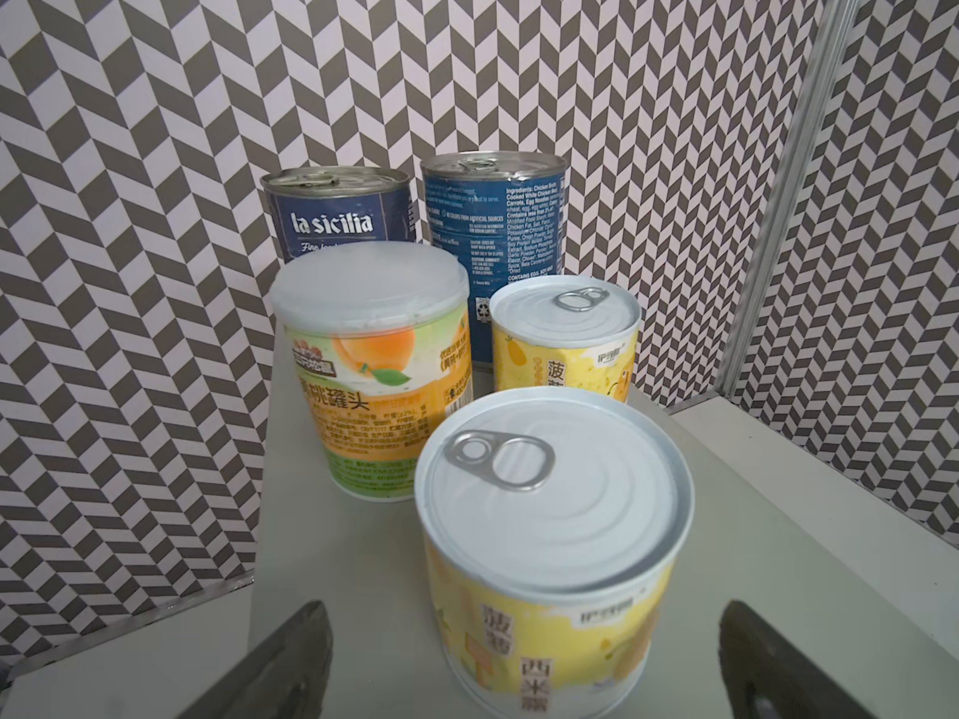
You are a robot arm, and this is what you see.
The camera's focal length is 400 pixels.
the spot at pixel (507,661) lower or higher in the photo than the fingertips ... lower
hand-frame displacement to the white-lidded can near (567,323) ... right 2.5 cm, then up 3.0 cm, then forward 11.7 cm
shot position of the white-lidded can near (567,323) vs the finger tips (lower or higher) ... higher
